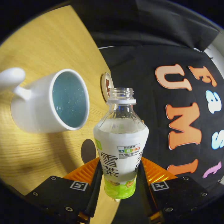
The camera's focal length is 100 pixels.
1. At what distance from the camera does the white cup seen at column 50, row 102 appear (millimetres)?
60 mm
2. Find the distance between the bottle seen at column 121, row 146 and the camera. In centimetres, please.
8.3 cm
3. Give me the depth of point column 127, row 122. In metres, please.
0.090 m
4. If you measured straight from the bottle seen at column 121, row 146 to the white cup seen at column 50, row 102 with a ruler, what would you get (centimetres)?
6.9 cm
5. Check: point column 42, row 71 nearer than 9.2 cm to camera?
no
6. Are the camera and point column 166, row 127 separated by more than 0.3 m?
yes
